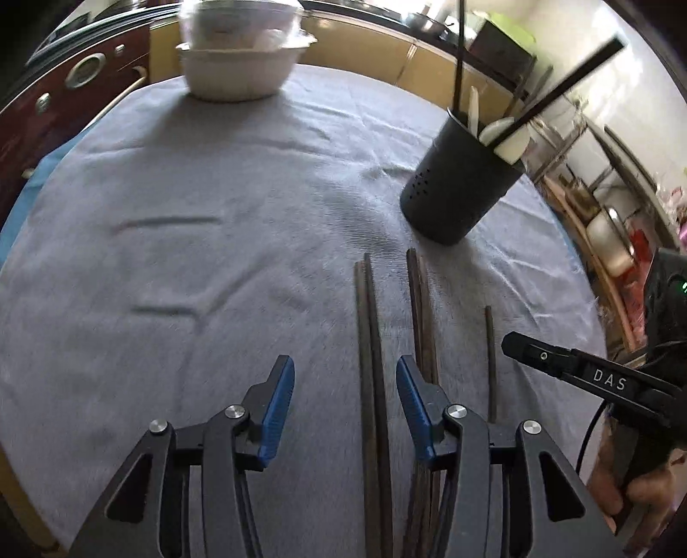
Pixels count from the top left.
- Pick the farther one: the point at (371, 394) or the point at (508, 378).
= point at (508, 378)
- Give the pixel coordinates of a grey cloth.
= (193, 215)
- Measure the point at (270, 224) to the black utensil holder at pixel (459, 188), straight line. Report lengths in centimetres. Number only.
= 14.2
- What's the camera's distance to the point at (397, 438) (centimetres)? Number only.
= 13.7
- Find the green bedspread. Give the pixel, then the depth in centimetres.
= Not in frame
